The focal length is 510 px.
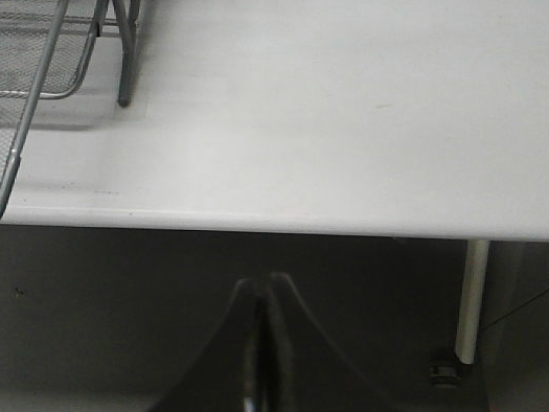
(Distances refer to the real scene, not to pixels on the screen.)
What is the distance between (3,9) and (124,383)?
812mm

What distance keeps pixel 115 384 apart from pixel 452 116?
2.975 feet

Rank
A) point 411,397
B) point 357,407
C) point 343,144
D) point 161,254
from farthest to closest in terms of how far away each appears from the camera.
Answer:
point 161,254
point 411,397
point 343,144
point 357,407

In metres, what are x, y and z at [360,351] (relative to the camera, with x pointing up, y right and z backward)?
(-0.311, 0.183, -1.134)

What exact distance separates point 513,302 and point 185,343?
652mm

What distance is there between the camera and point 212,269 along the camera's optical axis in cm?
119.1

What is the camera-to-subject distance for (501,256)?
3.033 ft

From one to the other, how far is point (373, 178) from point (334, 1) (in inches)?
8.51

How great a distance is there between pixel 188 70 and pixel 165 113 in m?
0.055

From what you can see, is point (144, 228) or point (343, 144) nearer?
point (144, 228)

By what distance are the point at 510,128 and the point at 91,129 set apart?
38.1 cm

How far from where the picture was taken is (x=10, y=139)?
0.450m

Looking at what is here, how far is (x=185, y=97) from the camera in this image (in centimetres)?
47.8

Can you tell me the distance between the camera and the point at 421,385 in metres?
1.107

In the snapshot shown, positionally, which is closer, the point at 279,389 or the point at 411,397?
the point at 279,389

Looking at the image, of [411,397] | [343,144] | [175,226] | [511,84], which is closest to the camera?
[175,226]

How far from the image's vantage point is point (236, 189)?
0.438m

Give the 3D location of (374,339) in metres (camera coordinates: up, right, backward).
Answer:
(-0.287, 0.217, -1.146)

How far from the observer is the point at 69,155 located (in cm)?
44.5

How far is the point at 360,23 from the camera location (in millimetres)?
529

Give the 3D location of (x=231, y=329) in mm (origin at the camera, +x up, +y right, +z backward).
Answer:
(-21, -7, -90)

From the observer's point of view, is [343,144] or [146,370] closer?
[343,144]

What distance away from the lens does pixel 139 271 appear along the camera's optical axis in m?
1.184
